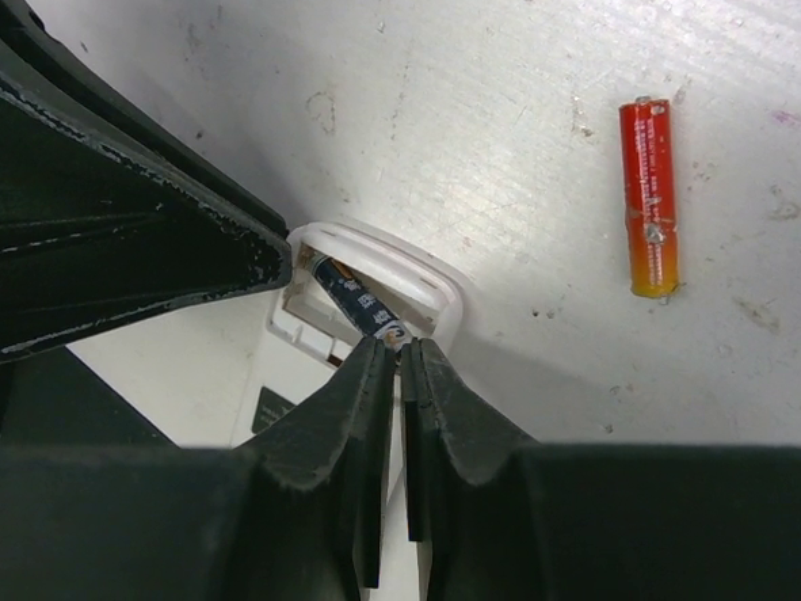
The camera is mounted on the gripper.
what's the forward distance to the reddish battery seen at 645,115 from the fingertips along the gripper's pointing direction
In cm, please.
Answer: 2.2 cm.
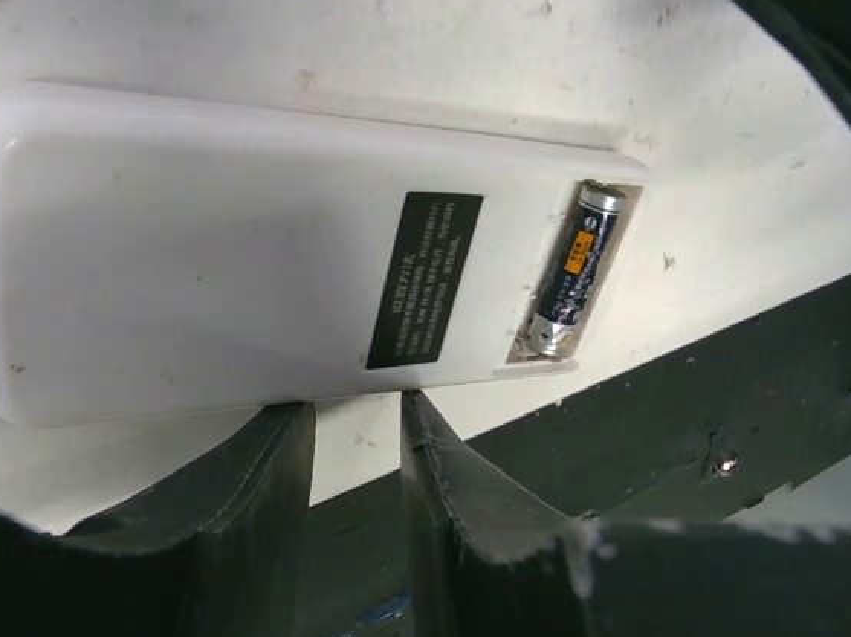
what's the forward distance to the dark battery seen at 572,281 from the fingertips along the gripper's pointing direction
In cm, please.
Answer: 2.0 cm.
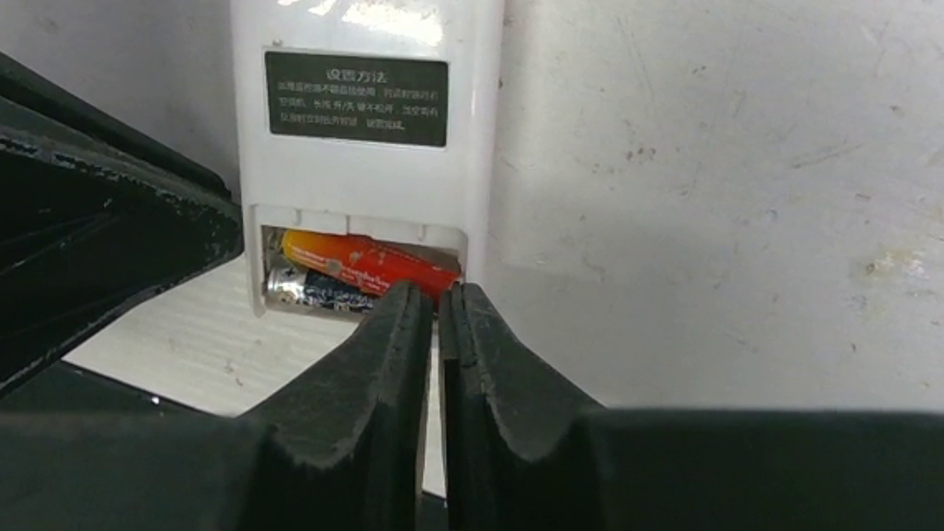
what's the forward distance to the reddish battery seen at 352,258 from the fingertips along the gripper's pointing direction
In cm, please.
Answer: 0.9 cm.
